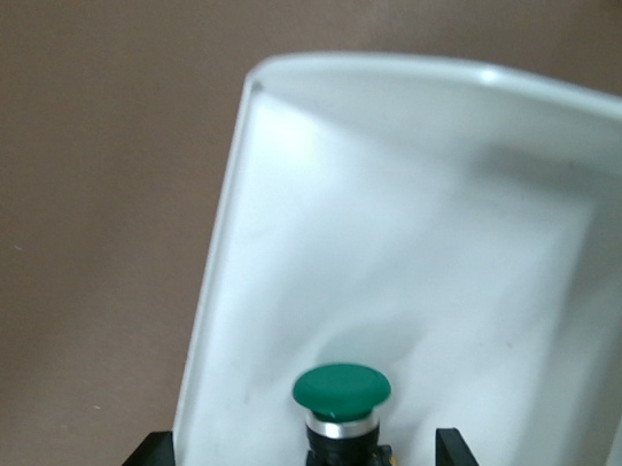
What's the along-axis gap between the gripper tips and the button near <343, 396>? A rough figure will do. About 1cm, forward only.
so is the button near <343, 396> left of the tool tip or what nope
